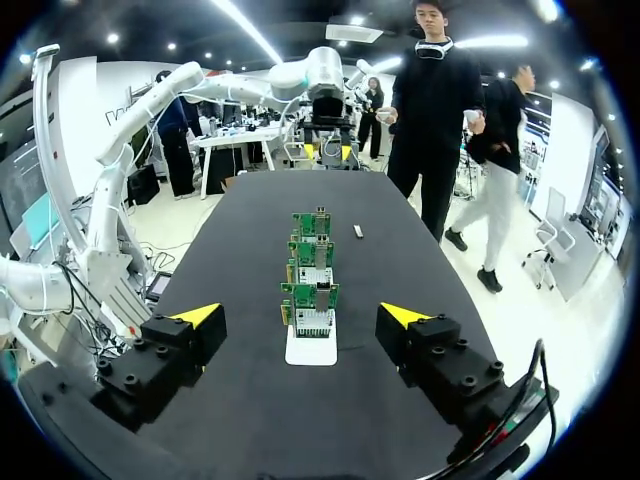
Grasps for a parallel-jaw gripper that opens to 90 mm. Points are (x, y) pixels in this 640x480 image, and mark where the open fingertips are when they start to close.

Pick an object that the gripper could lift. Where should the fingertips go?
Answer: [[274, 302], [344, 296]]

